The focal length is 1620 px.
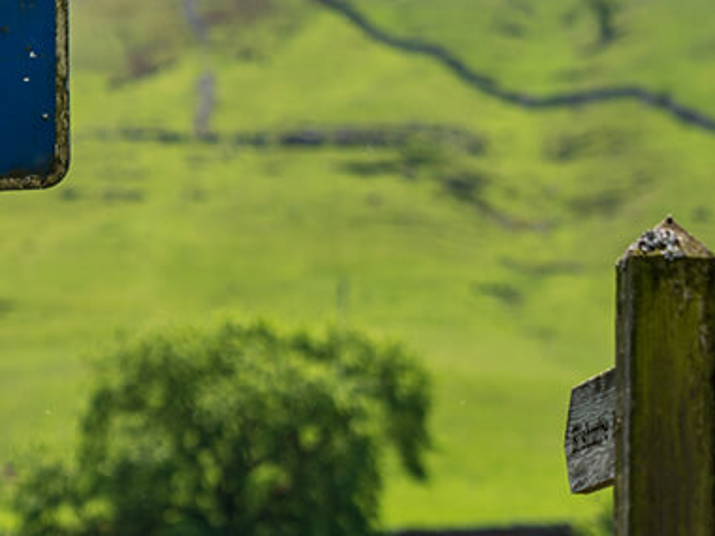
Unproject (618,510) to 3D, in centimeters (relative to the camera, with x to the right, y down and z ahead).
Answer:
(65, 61, 410)

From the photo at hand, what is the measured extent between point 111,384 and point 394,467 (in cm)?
2390

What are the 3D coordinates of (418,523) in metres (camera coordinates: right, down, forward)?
(2.06, 8.68, 55.39)

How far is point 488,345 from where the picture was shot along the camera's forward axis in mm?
79068

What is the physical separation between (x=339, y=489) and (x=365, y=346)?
6.08 m

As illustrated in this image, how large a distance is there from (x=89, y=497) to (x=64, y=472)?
1.21 meters

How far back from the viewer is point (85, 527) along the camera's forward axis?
41483mm

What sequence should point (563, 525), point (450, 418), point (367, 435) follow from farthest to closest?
1. point (450, 418)
2. point (563, 525)
3. point (367, 435)

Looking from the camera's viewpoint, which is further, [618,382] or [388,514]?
[388,514]

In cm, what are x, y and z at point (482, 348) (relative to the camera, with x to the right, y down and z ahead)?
(598, 387, 7818)

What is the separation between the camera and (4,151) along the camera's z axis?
15.4 feet

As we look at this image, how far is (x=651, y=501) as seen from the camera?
4066 millimetres

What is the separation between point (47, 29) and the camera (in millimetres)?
4741

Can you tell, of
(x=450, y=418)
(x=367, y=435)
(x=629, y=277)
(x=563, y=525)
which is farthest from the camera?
(x=450, y=418)

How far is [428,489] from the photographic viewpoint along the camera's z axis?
2392 inches

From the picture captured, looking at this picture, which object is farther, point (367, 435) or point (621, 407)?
point (367, 435)

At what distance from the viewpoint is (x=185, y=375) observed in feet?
139

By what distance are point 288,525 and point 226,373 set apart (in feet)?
14.2

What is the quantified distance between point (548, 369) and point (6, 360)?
25.5 m

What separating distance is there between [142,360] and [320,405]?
197 inches

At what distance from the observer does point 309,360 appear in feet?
147

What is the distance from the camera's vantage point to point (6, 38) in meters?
4.73

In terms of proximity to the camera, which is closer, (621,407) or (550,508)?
(621,407)
